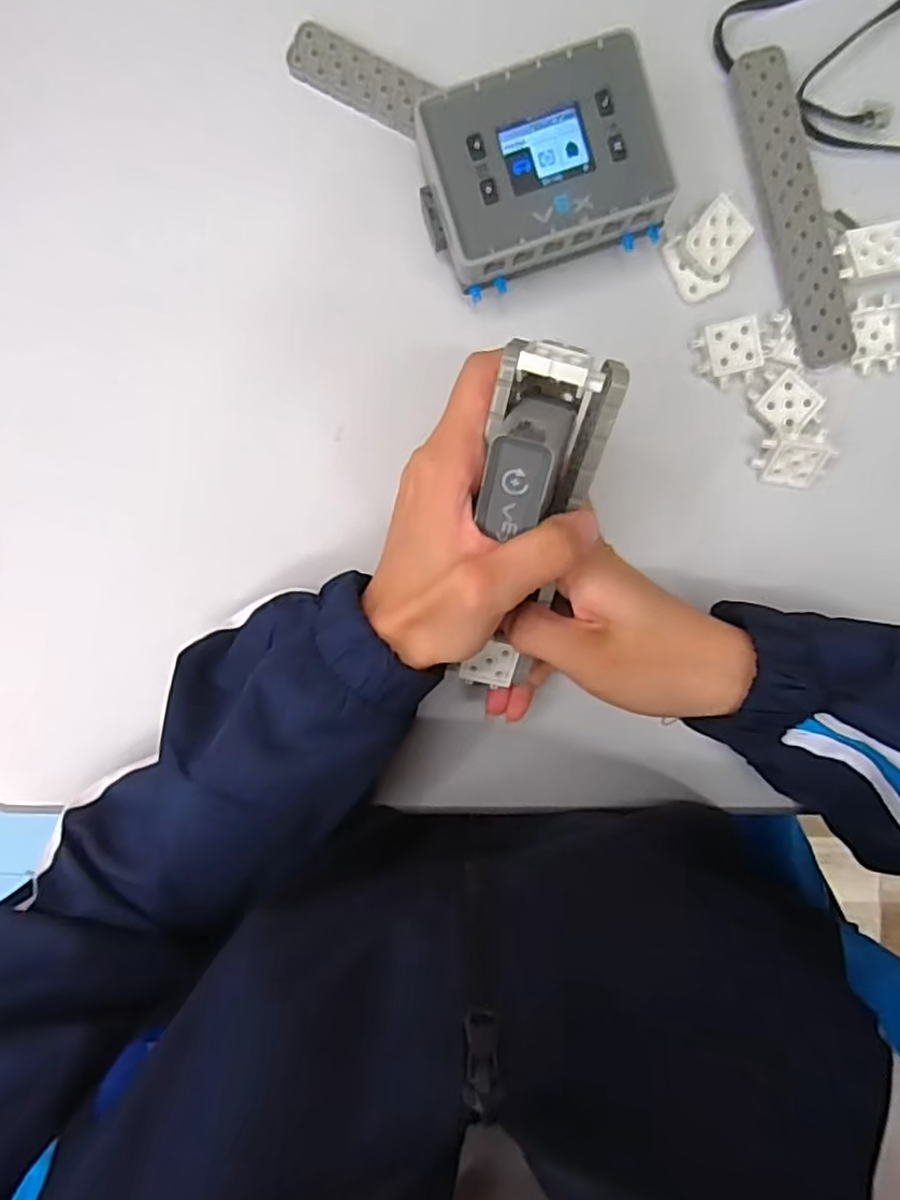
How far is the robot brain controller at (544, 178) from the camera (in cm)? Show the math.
Edges: (422, 208), (661, 126)
True size ≈ 11.7 cm
Apparent size = √((661 − 422)² + (208 − 126)²) = 253 px
Focal length ≈ 670 px
Distance = focal length × true size / apparent size = 670 × 11.7 / 253 = 31.0 cm
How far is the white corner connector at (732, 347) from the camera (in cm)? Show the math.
Edges: (694, 359), (762, 343)
True size ≈ 3.5 cm
Apparent size = √((762 − 694)² + (359 − 343)²) = 70 px
Distance = focal length × true size / apparent size = 670 × 3.5 / 70 = 33.5 cm
